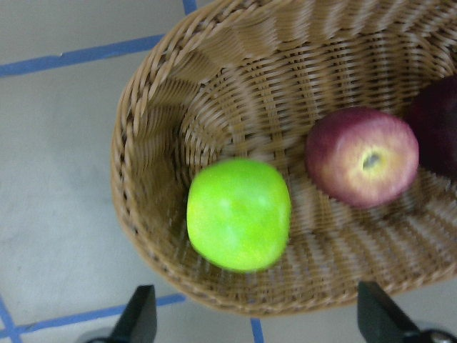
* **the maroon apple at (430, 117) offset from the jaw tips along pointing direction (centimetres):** 9.8
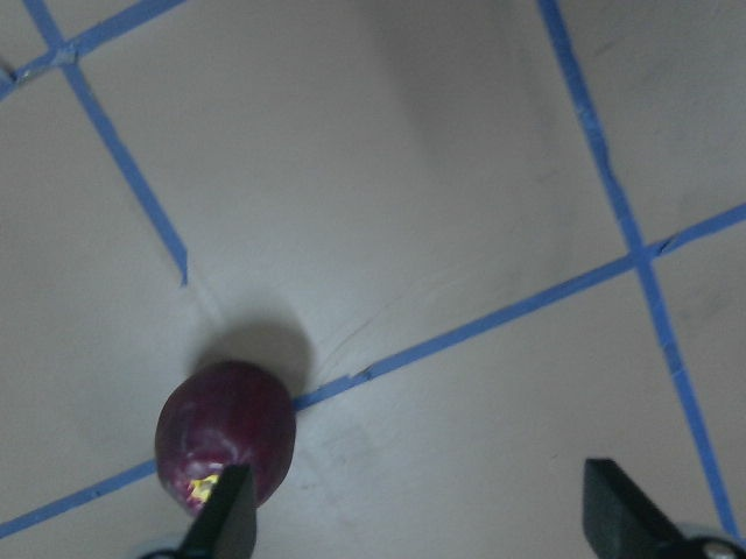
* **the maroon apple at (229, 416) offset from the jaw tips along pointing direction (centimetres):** 11.3
